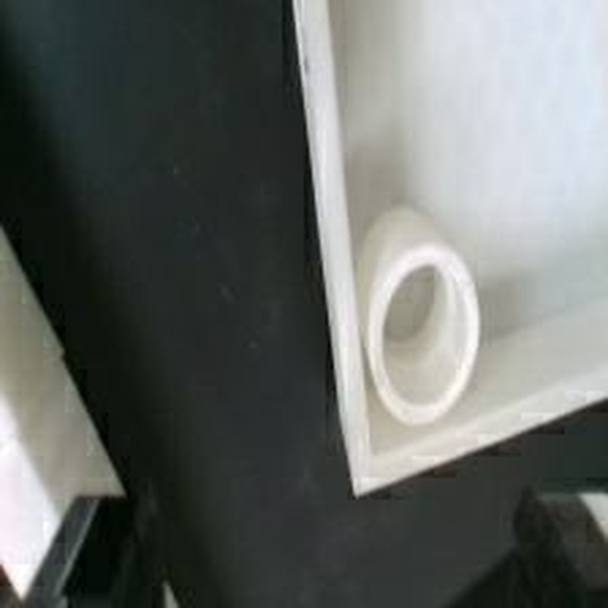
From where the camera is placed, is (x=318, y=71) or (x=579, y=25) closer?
(x=318, y=71)

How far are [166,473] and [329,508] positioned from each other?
0.203 ft

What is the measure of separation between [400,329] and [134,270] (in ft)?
0.30

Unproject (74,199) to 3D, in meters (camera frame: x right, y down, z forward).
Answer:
(-0.075, -0.018, 0.138)

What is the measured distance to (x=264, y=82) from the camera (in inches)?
5.37

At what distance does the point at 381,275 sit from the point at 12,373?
110 mm

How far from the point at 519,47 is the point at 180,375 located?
0.13 metres

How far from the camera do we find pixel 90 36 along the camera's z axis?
13.0 centimetres

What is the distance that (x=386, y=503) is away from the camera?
0.17 metres

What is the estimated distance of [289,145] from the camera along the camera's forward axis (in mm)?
141

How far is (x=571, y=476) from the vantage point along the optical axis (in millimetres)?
174

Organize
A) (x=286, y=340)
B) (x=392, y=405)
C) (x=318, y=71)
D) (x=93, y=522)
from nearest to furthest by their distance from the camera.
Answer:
(x=93, y=522)
(x=318, y=71)
(x=392, y=405)
(x=286, y=340)

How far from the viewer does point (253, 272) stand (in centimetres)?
14.7

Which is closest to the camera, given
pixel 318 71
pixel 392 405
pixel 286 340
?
pixel 318 71

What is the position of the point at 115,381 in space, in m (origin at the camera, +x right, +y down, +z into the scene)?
(-0.068, 0.016, 0.151)

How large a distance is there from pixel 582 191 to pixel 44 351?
18.4 centimetres

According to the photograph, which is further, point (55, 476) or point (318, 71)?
point (55, 476)

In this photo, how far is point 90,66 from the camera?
13.1 cm

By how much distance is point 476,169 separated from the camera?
0.480ft

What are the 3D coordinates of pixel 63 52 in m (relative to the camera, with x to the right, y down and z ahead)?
(-0.074, -0.042, 0.130)

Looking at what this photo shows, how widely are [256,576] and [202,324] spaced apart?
2.43 inches

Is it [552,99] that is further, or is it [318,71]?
[552,99]

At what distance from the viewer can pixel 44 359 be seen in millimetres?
137
